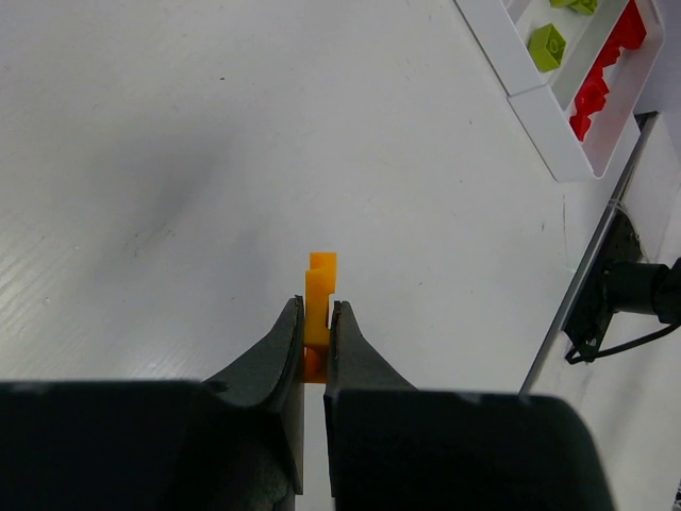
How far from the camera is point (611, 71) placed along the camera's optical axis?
52.5 centimetres

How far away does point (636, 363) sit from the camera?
0.61 metres

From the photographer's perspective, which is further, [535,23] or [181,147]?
[535,23]

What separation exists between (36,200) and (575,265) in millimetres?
533

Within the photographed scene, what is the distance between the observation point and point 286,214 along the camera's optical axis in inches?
11.49

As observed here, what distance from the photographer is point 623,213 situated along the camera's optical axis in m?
0.55

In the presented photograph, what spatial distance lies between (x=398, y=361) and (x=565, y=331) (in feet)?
0.81

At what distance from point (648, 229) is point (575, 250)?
0.626ft

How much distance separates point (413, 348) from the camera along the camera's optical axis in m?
0.36

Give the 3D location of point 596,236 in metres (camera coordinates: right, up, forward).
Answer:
(0.330, 0.027, 0.529)

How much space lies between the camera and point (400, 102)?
0.34m

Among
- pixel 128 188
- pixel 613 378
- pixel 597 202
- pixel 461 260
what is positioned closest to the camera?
pixel 128 188

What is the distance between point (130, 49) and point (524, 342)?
0.44m

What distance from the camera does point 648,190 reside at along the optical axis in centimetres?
59.3

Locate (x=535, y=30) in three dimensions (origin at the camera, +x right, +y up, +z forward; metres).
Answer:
(0.209, 0.242, 0.438)

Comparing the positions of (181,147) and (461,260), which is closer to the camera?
(181,147)

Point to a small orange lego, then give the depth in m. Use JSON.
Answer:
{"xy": [320, 279], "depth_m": 0.135}

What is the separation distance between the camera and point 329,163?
31.0 centimetres
